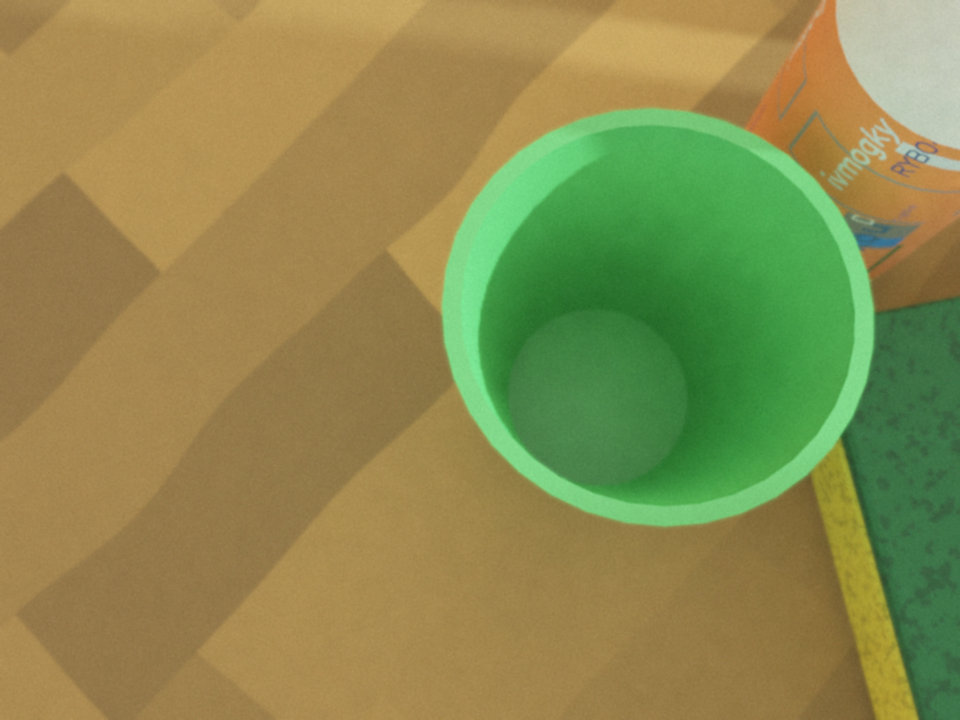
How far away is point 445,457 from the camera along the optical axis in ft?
0.780

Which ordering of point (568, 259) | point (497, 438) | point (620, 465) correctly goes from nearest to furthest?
point (497, 438)
point (568, 259)
point (620, 465)

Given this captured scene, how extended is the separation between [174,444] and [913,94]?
173mm

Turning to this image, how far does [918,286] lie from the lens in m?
0.248

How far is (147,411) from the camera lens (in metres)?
0.239

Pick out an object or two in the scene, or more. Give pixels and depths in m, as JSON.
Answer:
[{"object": "cup", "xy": [658, 317], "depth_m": 0.234}]

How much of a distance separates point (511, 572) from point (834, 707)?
0.079 metres

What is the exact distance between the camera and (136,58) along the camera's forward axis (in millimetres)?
259

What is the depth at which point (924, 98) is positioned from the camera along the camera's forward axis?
152mm

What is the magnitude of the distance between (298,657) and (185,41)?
15.8cm

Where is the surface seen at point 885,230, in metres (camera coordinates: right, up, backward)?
(0.079, 0.025, -0.195)

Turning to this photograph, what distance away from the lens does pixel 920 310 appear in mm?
215

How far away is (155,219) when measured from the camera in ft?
0.820

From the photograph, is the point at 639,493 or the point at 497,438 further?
the point at 639,493

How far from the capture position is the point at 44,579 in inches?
9.09

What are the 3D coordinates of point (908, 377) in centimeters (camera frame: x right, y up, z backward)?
(9.1, -0.4, -21.2)

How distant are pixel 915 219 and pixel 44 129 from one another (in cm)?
20.6

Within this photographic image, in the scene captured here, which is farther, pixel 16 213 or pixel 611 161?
pixel 16 213
